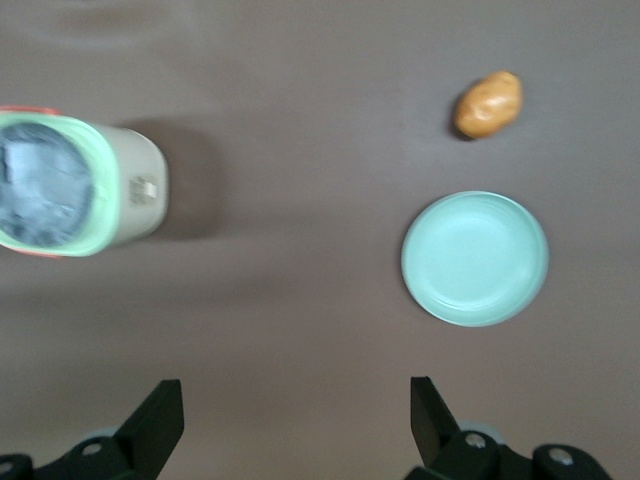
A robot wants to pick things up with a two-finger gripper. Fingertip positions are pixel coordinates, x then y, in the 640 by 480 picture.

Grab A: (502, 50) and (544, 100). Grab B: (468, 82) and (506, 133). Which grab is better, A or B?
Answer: B

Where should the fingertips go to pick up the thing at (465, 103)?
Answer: [[467, 82], [506, 133]]

